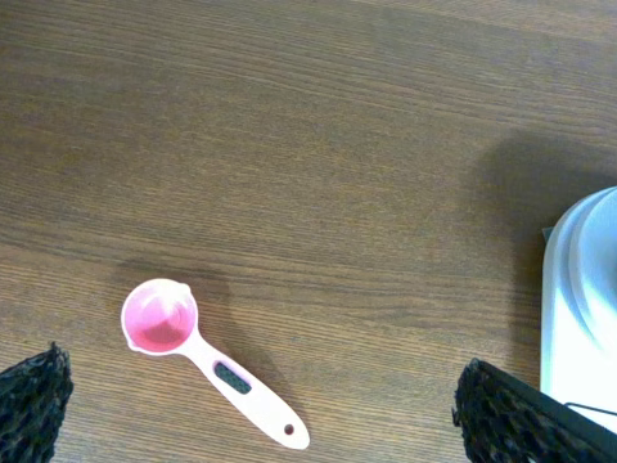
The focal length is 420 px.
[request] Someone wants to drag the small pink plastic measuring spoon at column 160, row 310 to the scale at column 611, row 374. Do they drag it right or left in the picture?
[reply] Right.
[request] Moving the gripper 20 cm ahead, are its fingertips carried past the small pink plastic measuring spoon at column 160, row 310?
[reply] Yes.
